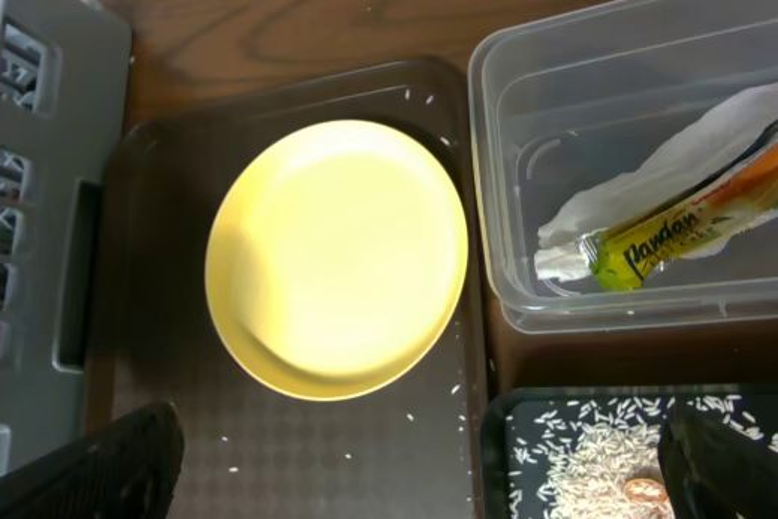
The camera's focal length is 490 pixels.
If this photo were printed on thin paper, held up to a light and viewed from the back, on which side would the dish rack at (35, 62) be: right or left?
right
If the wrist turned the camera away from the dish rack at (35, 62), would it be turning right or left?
right
